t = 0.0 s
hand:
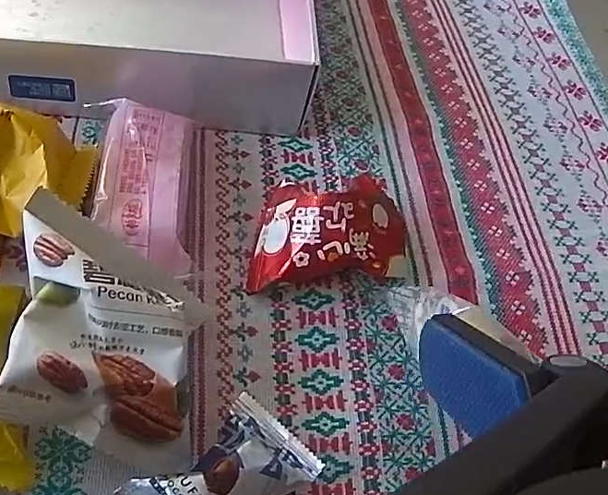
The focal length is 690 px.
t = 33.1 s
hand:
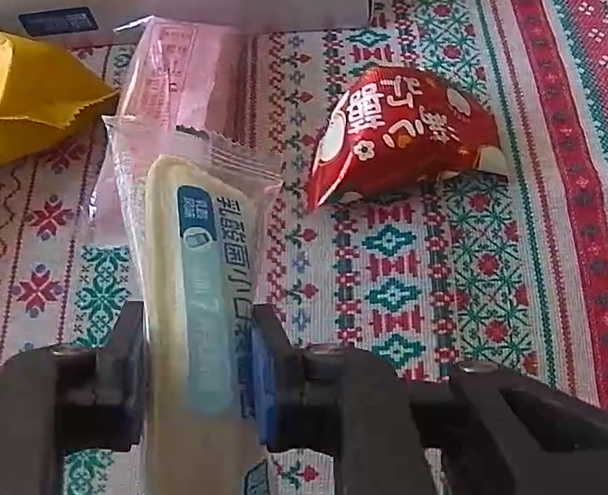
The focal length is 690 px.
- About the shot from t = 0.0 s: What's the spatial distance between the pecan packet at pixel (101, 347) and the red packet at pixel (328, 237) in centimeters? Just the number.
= 9.7
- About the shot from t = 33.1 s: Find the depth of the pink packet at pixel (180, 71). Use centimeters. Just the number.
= 22.3
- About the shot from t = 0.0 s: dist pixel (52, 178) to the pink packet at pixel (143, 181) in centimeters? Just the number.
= 3.7
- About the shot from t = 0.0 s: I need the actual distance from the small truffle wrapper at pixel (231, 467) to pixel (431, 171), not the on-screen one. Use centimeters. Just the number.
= 18.7
